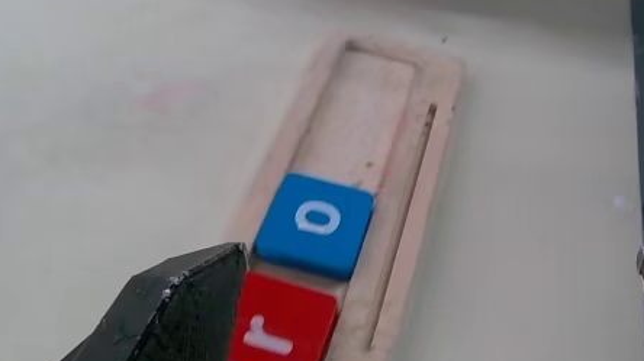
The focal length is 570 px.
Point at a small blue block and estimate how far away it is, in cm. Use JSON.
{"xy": [315, 222], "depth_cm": 17.9}
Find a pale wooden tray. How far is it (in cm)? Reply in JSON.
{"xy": [367, 123], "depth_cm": 21.1}
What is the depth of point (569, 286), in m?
0.186
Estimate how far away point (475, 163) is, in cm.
21.1
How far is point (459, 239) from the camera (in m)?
0.190
